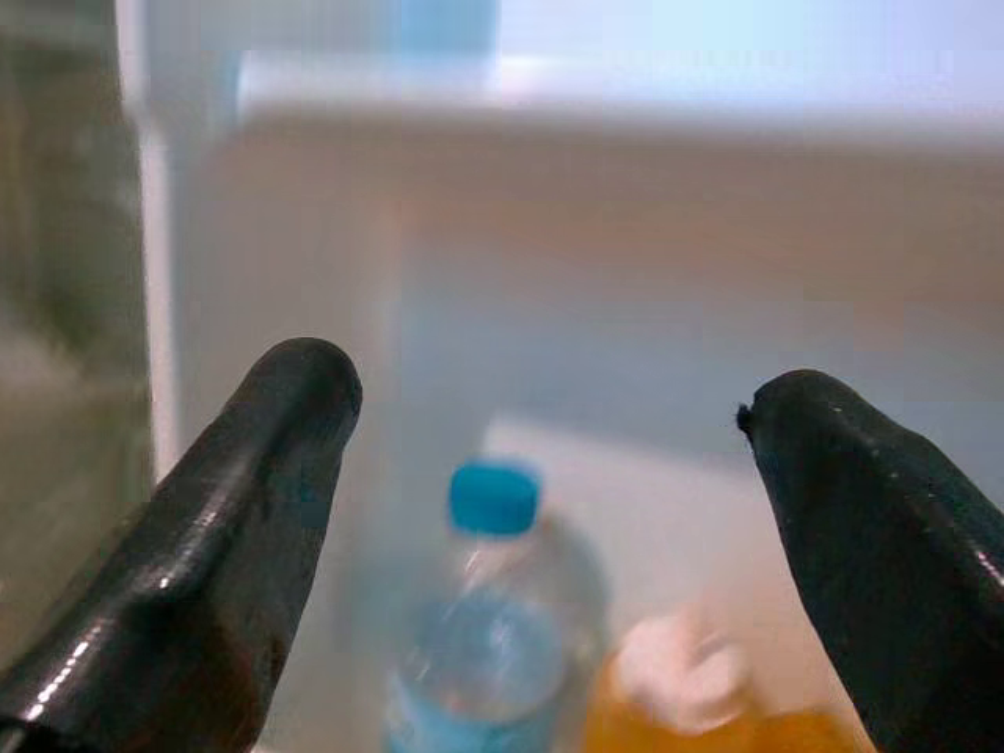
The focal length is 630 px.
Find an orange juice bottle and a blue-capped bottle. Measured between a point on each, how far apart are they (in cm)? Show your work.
Orange juice bottle: at (670, 694), depth ≈ 16.9 cm
Blue-capped bottle: at (479, 665), depth ≈ 18.8 cm
Offset across the image ≈ 5.2 cm
Depth offset = 18.8 - 16.9 = 1.9 cm
Straight-line distance = √(offset across the image² + depth offset²) = √(5.2² + 1.9²) = 5.5 cm
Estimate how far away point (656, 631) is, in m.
0.177
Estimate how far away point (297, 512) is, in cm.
7.5
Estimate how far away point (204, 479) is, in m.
0.063
